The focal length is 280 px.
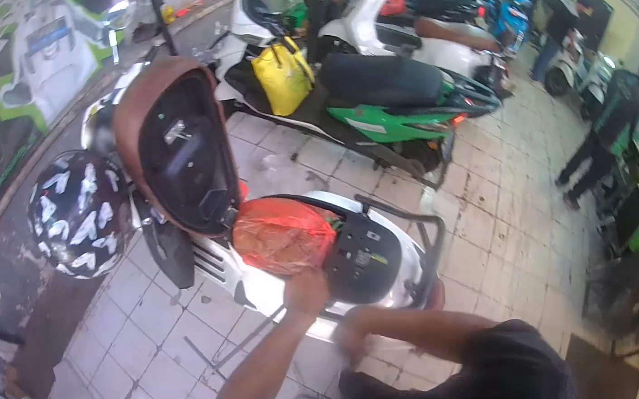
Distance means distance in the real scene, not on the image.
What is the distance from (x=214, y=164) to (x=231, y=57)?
0.883 m

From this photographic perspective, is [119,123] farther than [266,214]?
No

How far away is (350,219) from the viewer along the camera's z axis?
826 millimetres

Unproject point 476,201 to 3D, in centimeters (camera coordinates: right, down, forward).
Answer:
(117.0, 0.8, 183.5)

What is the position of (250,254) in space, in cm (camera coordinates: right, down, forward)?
(-20.0, 15.9, 78.2)

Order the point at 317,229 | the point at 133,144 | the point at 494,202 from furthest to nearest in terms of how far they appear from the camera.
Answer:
the point at 494,202
the point at 317,229
the point at 133,144

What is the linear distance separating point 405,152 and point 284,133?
0.866m

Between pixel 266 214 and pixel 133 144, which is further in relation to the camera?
pixel 266 214

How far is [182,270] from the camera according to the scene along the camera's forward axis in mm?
973

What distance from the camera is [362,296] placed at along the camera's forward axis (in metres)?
0.729

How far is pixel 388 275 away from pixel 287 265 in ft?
0.932

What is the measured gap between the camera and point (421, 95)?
1241 mm

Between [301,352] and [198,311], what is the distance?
0.625 meters

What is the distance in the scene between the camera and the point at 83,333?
3.870 ft

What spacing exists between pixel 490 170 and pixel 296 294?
223.8cm

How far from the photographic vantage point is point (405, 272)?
30.36 inches

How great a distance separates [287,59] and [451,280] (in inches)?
62.89

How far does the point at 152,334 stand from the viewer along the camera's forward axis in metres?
1.274

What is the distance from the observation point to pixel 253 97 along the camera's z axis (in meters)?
1.690

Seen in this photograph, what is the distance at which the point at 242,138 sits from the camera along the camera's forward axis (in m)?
1.944

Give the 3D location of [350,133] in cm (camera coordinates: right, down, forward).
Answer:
(18.3, -37.7, 157.3)

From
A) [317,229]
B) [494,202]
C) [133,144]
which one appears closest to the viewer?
[133,144]
